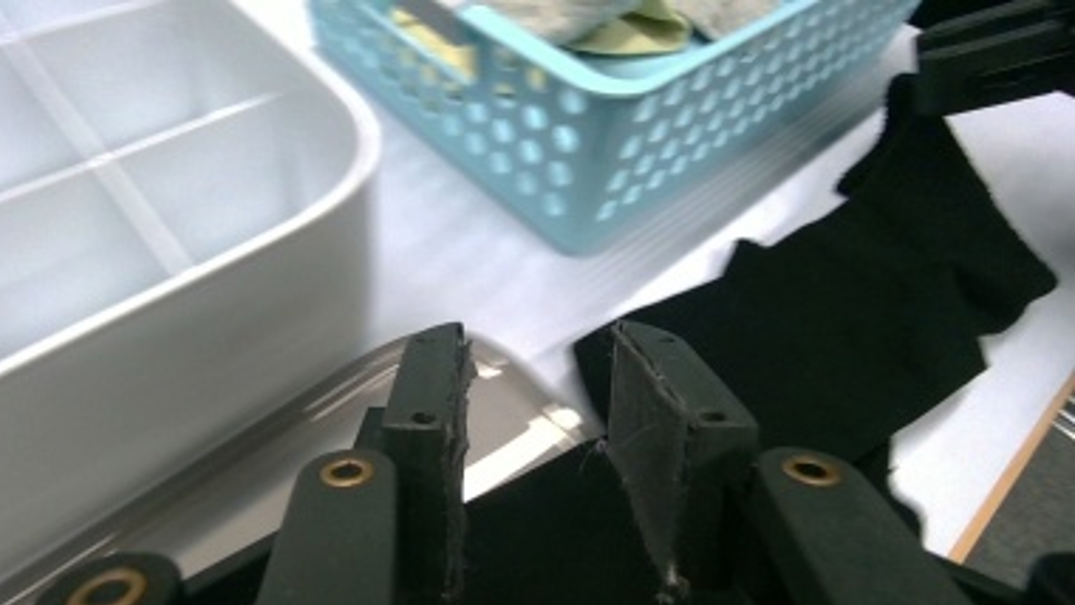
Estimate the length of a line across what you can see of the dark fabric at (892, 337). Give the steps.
True size ≈ 8.2 cm
Edges: (798, 230), (944, 395)
Size in the image = √((944 − 798)² + (395 − 230)²) = 220 px
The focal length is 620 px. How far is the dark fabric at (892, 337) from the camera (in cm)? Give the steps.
Distance from the camera = focal length × true size / size in the image = 620 × 8.2 / 220 = 23.1 cm
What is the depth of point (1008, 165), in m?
0.300
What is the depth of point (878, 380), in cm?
21.8
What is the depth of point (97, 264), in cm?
19.9
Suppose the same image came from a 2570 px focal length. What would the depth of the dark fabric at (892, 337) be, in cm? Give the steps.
Distance from the camera = focal length × true size / size in the image = 2570 × 8.2 / 220 = 95.8 cm
